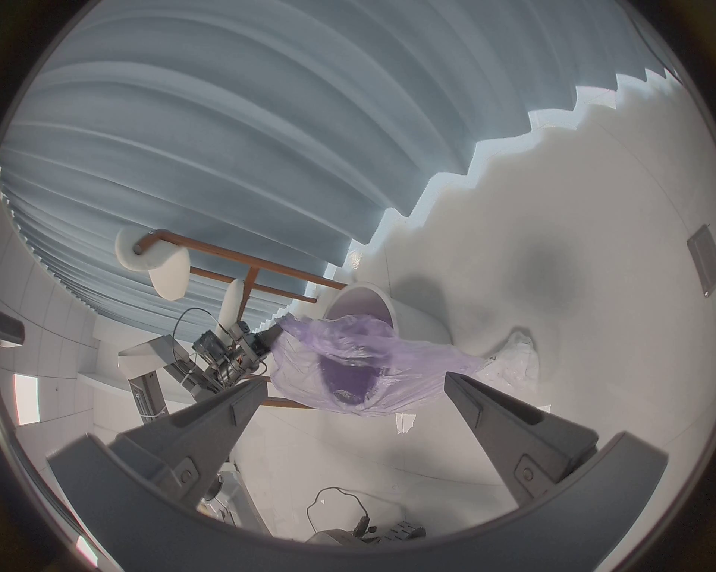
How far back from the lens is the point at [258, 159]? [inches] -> 16.7 inches
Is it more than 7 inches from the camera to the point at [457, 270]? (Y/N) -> Y
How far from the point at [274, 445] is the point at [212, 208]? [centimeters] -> 127.7 centimeters
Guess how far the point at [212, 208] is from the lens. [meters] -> 0.492 meters
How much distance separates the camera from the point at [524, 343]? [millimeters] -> 248 millimeters
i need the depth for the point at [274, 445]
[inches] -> 35.5 inches
